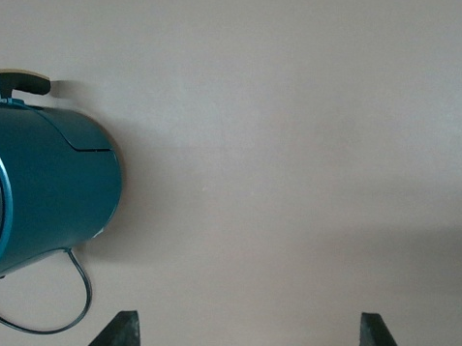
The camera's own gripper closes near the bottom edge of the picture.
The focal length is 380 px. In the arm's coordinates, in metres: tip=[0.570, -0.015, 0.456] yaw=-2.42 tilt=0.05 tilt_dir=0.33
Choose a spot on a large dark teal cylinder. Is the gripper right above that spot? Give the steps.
Large dark teal cylinder: at (41, 177)
Spot straight below the gripper: (280, 213)
Gap right in the picture: about -0.266 m
Gap up in the picture: about 0.070 m
Picture right, in the arm's axes = (cos(yaw), sin(yaw)) = (cos(-2.42), sin(-2.42)) = (-0.751, -0.661)
Picture up, in the arm's axes = (-sin(yaw), cos(yaw)) = (0.661, -0.751)
Move = gap right * picture right + gap up * picture up = -0.266 * (-0.751, -0.661) + 0.070 * (0.661, -0.751) = (0.246, 0.123) m
New position = tip + move = (0.570, -0.015) + (0.246, 0.123) = (0.816, 0.108) m
Length of the move = sqrt(0.246^2 + 0.123^2) = 0.275 m
Lined up (within 0.02 m)? 0.275 >= 0.02, so no
